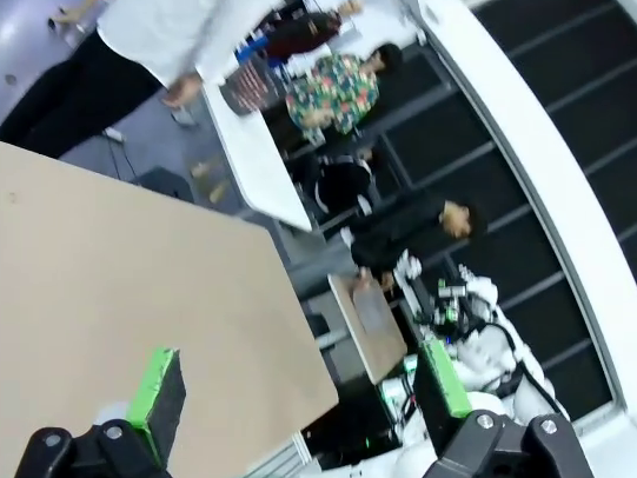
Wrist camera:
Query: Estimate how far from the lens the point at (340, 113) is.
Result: 2833 mm.
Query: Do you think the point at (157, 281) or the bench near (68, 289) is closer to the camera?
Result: The bench near (68, 289).
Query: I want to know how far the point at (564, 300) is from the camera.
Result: 3513 mm.
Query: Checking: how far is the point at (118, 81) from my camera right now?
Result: 1083 mm.
